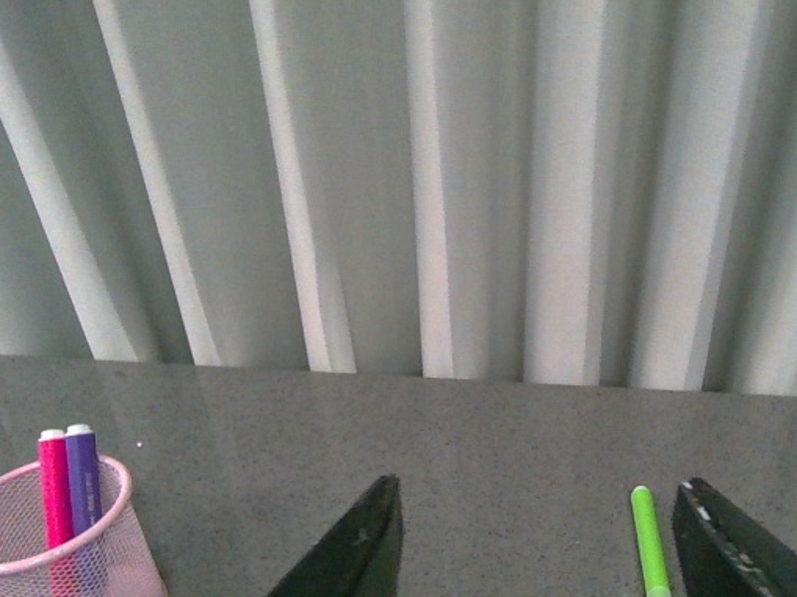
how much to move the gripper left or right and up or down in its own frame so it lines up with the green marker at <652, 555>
It's 0.109 metres to the right and 0.257 metres down.
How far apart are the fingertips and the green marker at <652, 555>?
0.355 metres away.
